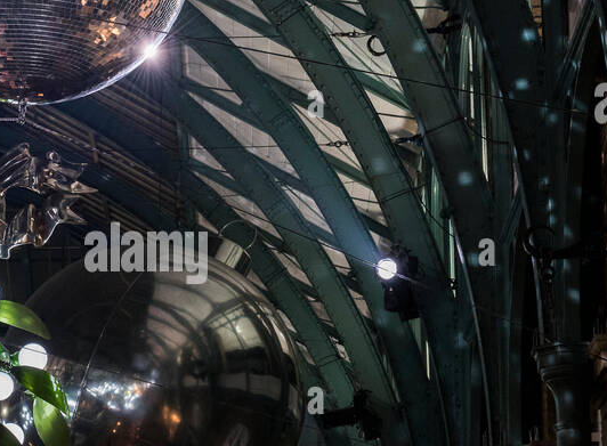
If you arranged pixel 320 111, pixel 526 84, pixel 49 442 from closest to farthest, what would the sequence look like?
1. pixel 49 442
2. pixel 526 84
3. pixel 320 111

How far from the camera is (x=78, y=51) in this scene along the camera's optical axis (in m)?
3.82

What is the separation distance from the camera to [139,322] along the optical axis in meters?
4.03

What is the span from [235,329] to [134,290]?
28 cm

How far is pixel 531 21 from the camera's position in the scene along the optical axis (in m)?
11.0

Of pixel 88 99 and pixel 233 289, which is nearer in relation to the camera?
pixel 233 289

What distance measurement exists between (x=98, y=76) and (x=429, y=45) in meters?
8.80

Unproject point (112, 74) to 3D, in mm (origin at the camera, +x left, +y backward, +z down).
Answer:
(476, -3976, -370)

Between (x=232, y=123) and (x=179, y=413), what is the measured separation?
16.4 metres

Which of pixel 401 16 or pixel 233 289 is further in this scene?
pixel 401 16

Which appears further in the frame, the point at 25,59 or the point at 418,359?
the point at 418,359

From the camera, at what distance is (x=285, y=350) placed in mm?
4258

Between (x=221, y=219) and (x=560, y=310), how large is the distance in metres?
6.20

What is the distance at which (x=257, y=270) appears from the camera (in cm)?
1877

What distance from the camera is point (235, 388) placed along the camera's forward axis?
13.2 ft

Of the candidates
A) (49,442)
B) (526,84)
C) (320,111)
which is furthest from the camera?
(320,111)

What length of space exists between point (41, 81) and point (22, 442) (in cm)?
91

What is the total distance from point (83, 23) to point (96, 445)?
1.03m

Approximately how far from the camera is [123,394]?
3925 mm

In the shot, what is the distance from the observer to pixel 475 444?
52.9ft

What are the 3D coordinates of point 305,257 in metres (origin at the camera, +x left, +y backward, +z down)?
(-0.02, -17.48, 0.37)

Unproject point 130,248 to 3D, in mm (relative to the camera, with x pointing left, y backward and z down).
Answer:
(504, -4640, 72)

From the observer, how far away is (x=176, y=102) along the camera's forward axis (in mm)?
17667
